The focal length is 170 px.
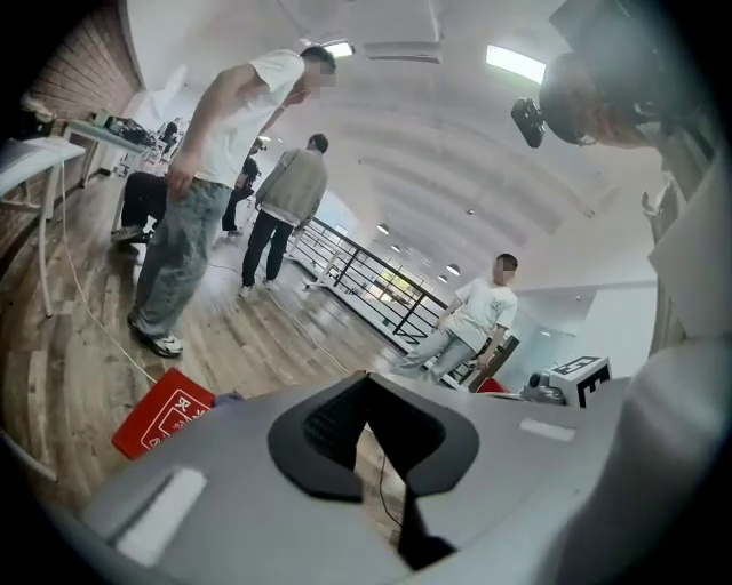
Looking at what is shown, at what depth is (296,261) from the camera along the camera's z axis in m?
3.547

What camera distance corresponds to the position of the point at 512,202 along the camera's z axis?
2603mm

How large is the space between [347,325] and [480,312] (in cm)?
166.8

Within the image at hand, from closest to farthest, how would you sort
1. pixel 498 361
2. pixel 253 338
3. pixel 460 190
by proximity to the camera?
1. pixel 253 338
2. pixel 498 361
3. pixel 460 190

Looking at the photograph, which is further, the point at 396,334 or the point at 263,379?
the point at 396,334

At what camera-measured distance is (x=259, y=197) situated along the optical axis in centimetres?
130.1

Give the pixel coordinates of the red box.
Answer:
(159, 410)

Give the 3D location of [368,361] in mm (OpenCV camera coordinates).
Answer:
(37, 812, 1875)

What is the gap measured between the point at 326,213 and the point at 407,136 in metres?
2.485

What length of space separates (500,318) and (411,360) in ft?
2.947

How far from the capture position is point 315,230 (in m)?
3.530

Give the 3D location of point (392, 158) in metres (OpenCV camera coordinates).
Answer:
(0.638, -3.102, 3.447)

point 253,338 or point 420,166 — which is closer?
point 253,338

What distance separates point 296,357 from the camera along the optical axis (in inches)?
49.39

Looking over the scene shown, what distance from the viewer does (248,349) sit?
1.007 meters

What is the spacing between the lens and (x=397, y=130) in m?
2.742

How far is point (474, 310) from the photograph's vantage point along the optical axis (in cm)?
139.6

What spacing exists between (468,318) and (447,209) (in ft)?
11.538
